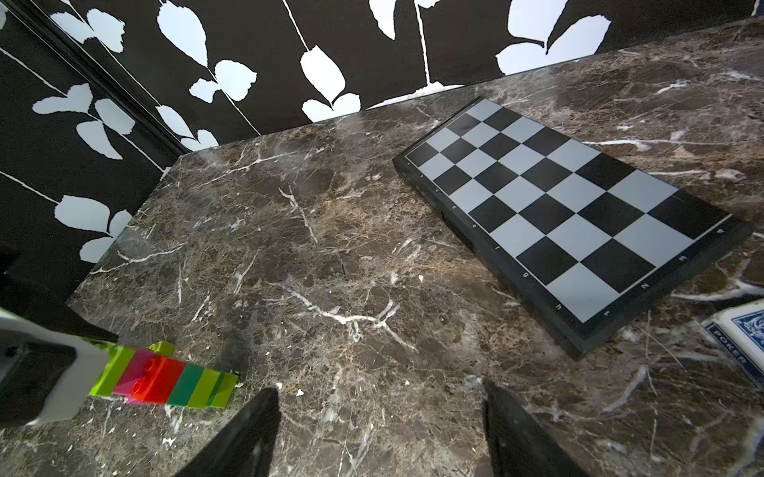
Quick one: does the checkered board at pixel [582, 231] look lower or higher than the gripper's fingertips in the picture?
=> higher
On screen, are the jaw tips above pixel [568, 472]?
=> yes
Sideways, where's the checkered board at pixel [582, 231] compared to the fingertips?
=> 16.7cm right
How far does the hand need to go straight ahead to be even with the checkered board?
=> 14.2cm
